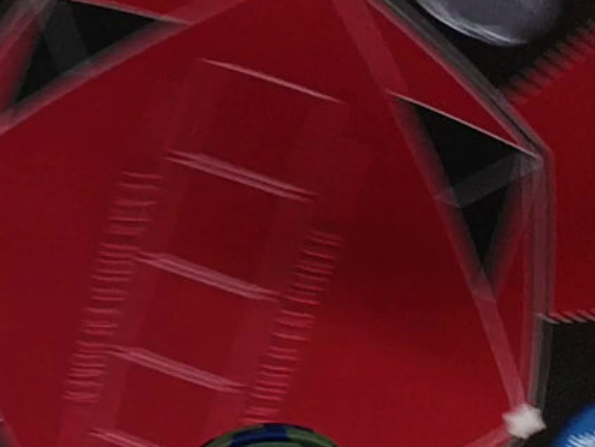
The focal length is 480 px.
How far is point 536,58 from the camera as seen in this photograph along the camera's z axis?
0.558 feet

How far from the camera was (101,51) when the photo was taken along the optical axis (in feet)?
0.524

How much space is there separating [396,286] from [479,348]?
0.144 feet

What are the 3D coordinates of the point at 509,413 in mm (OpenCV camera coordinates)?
(90, 78, 177)

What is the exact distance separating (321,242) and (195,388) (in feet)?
0.232

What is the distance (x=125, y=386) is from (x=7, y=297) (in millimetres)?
58

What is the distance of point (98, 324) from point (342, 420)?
0.325 feet

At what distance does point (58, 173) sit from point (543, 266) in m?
0.189

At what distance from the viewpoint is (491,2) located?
0.167 metres

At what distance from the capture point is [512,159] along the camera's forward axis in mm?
172

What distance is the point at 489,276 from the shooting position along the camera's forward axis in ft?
0.569

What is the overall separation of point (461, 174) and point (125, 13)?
0.137m

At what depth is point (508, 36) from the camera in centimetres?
16.9

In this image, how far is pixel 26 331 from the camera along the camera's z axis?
0.534 ft

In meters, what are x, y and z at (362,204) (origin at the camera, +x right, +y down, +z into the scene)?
(0.023, -0.007, 0.169)

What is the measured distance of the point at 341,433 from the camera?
0.567 feet

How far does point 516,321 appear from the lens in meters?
0.175

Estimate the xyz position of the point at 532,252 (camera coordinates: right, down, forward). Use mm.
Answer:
(92, 11, 174)
